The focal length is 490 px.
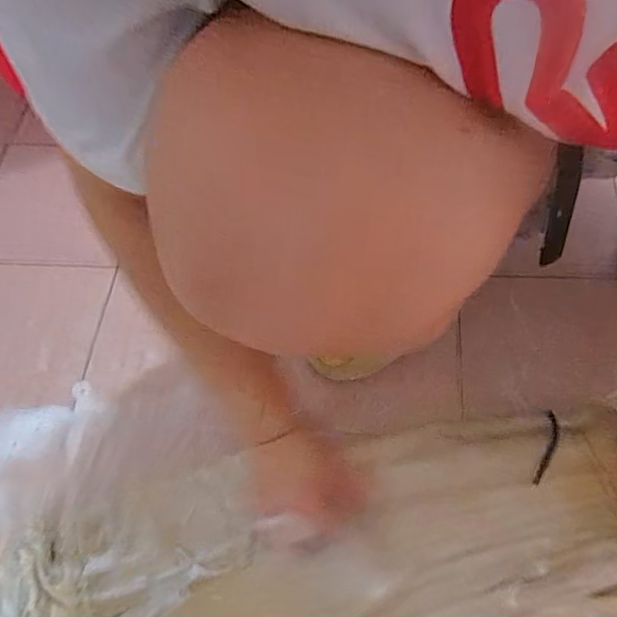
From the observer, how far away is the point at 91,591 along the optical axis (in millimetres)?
409

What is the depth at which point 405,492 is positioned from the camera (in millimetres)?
418

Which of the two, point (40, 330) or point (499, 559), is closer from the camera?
point (499, 559)

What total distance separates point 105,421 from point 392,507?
12.09 inches

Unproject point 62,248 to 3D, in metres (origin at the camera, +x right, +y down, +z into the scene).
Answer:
(-0.291, -0.057, 0.667)

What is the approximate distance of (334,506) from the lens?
416 millimetres

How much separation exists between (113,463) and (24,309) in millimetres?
234

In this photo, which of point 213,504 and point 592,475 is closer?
point 592,475

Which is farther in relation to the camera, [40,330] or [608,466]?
[40,330]

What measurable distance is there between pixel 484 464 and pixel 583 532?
99mm

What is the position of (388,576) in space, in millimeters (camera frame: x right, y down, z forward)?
(69, 232, 378)

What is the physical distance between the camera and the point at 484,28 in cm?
17.9

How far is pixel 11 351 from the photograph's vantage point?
0.585 metres

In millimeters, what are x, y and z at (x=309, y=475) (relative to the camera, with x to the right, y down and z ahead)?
(2, 158, 433)

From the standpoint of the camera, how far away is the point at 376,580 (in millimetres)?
377

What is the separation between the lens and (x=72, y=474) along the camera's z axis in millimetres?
490

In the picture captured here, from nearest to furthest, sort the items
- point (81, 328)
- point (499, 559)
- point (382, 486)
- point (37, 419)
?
point (499, 559) < point (382, 486) < point (37, 419) < point (81, 328)

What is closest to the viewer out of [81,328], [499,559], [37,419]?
[499,559]

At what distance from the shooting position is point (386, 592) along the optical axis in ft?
1.217

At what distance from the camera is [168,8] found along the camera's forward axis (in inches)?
8.77

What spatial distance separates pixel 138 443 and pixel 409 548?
11.38 inches

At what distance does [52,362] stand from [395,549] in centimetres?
42.3

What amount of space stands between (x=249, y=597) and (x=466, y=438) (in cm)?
24.5
